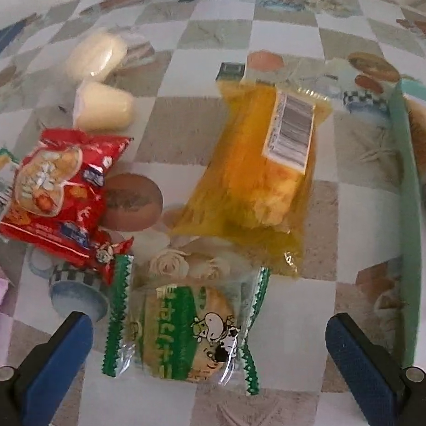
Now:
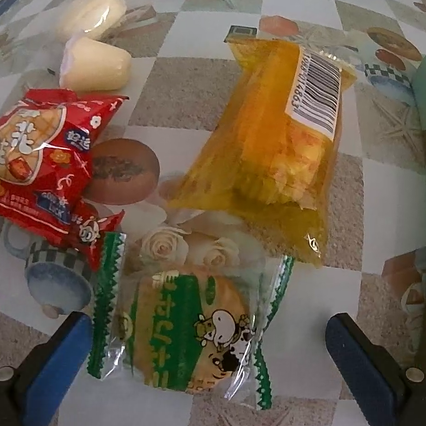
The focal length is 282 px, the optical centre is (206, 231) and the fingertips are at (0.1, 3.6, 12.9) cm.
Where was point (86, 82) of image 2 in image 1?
[96, 123]
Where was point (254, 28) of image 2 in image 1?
[242, 64]
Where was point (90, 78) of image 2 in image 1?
[99, 120]
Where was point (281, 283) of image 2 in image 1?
[260, 290]
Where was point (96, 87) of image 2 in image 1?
[105, 127]
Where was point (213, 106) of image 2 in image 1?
[206, 143]
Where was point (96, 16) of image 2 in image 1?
[101, 60]
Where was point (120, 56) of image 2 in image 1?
[124, 99]
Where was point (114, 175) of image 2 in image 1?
[124, 206]
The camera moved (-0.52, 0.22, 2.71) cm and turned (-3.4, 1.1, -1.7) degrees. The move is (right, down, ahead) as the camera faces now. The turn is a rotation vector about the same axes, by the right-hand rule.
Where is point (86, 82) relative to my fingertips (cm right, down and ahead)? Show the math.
Same point in image 1: (96, 123)
Lens distortion: too large to triangulate
Depth ≈ 13.8 cm
Right of the camera ≈ -7.1 cm
Down from the camera ≈ -8.8 cm
From the fingertips = (right, down, depth) − fingertips = (-7.1, -8.8, 13.8) − (0.1, 3.6, 12.9) = (-7.2, -12.4, 0.9) cm
Would the fingertips close on that exact spot? no
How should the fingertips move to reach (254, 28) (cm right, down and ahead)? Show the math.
Same point in image 1: (242, 64)
Lens distortion: too large to triangulate
Depth ≈ 16.7 cm
Right of the camera ≈ 3.5 cm
Down from the camera ≈ -15.1 cm
From the fingertips = (right, down, depth) − fingertips = (3.5, -15.1, 16.7) − (0.1, 3.6, 12.9) = (3.4, -18.7, 3.8) cm
Would the fingertips close on that exact spot? no
